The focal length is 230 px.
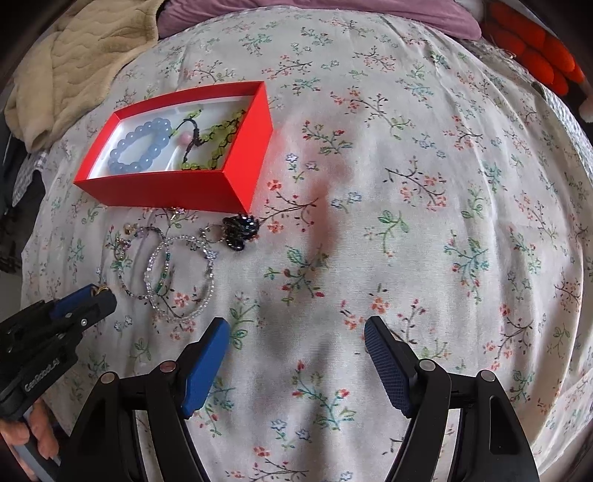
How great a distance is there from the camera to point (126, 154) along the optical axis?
0.150m

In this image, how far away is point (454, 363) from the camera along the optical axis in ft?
0.397

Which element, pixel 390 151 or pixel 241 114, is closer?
pixel 241 114

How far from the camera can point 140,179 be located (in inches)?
5.00

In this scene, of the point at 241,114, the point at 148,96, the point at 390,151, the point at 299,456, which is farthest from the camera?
the point at 148,96

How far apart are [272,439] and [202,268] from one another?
0.130m

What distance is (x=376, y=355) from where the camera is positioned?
0.310ft

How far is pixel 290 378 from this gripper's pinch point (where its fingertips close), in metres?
0.038

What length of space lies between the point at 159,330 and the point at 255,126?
0.555 ft

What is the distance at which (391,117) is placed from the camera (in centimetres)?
17.6

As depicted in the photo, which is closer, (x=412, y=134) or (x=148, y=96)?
(x=412, y=134)

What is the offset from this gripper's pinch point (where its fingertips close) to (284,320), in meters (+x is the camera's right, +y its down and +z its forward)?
(-0.010, 0.001, 0.012)

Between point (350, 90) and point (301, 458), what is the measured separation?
32.4cm

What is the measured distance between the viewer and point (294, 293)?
0.474 feet

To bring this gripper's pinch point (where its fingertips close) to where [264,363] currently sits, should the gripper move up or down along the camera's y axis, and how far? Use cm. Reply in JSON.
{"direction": "down", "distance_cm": 3.0}

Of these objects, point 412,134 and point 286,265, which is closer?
point 286,265

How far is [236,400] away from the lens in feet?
0.427

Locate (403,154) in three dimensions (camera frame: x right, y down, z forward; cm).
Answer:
(9.2, -9.2, 16.8)

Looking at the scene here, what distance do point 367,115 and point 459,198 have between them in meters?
0.112

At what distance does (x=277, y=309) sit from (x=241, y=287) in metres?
0.029

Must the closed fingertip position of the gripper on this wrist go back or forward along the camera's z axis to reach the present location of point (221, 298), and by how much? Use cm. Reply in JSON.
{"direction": "forward", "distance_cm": 2.1}

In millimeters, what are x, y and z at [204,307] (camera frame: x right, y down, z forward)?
(-65, 32, 149)

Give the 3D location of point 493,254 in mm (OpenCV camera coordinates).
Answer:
(162, -5, 139)

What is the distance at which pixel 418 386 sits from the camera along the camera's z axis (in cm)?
6.3

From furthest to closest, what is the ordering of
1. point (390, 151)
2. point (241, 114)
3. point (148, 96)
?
point (148, 96) > point (390, 151) > point (241, 114)

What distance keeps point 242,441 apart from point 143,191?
200 mm

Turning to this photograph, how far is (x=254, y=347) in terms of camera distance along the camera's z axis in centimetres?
14.0
